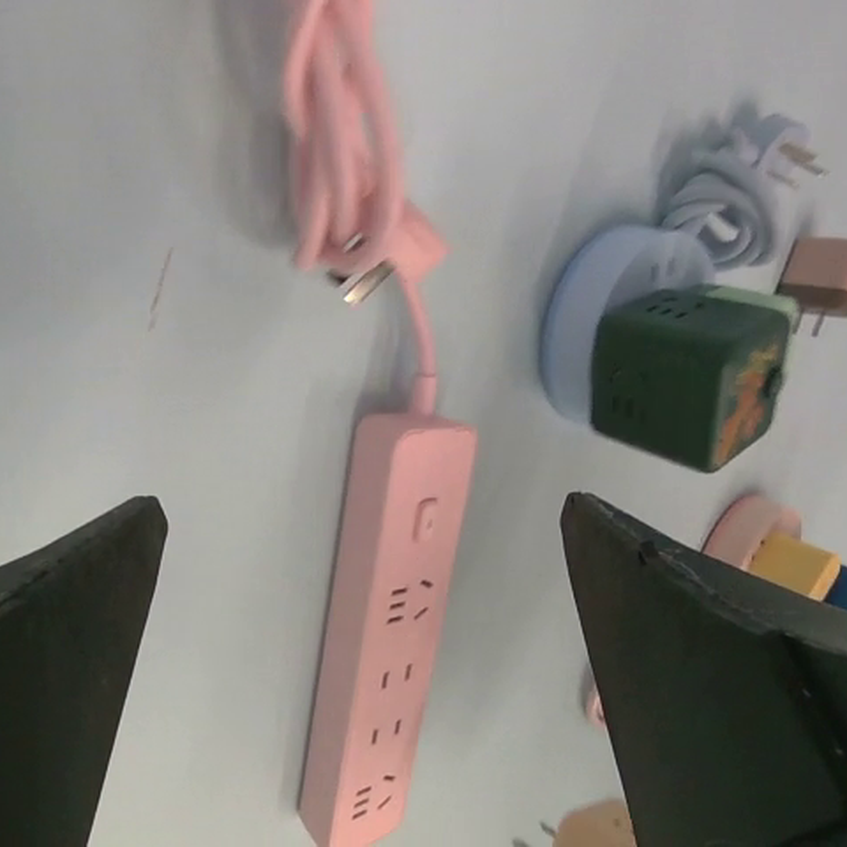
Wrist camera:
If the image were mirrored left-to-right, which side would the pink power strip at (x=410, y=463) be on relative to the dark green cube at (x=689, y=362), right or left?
right

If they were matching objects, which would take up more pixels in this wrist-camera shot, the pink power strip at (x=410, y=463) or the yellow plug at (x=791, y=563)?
the pink power strip

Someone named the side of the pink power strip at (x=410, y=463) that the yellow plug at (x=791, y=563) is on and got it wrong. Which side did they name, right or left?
left

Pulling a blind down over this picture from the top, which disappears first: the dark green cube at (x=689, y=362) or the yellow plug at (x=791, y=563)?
the dark green cube

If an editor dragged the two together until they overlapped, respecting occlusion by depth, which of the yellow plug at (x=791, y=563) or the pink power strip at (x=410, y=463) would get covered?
the yellow plug

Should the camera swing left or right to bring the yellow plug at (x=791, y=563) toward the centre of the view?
right

